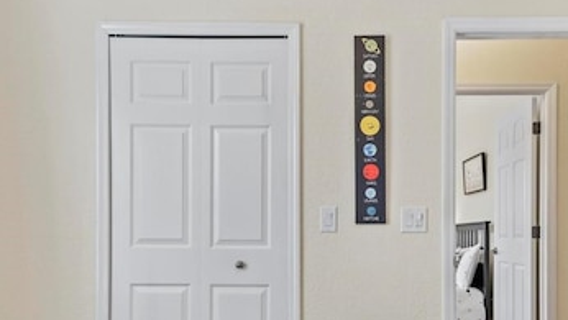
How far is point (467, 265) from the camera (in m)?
5.42
